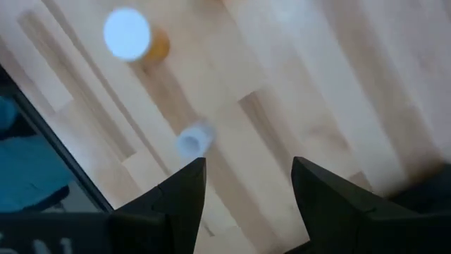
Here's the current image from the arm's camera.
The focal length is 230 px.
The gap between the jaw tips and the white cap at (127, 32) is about 17.7 centimetres.
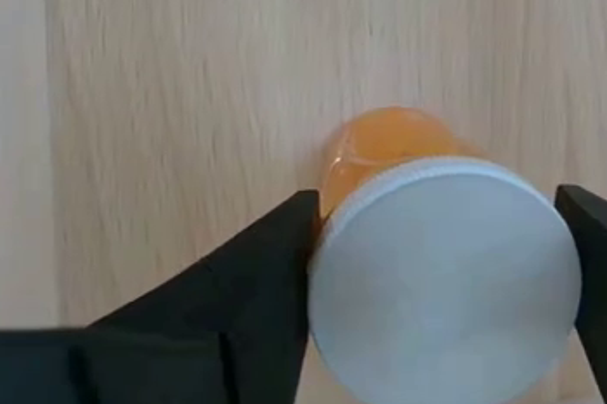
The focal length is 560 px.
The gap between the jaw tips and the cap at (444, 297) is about 2.4 centimetres.
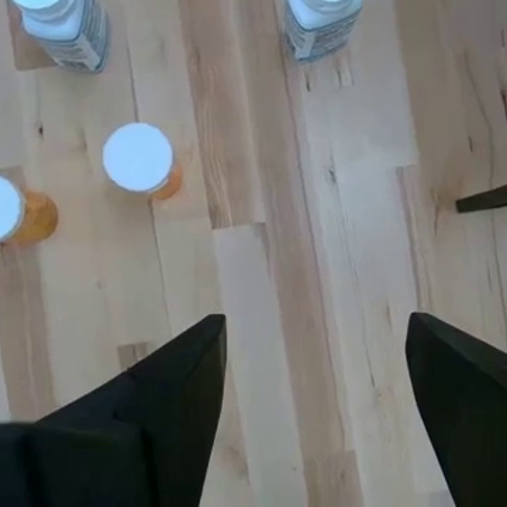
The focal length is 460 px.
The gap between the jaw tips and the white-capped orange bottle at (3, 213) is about 26.5 centimetres.
